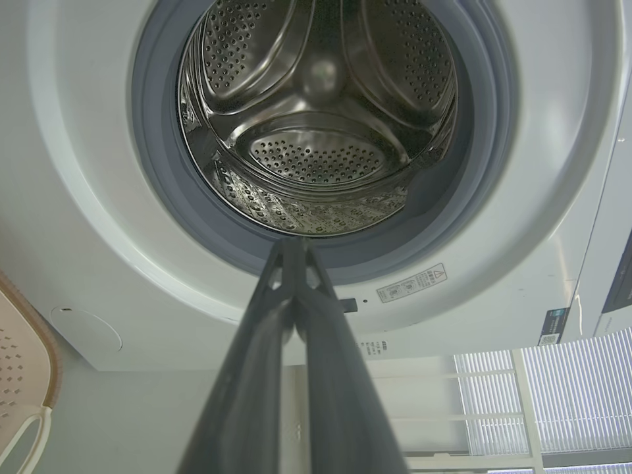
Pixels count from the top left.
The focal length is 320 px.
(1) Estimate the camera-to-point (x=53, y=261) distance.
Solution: 38.0 cm
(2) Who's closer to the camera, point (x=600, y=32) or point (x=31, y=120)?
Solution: point (x=600, y=32)
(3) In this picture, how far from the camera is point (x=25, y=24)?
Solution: 22.9 cm
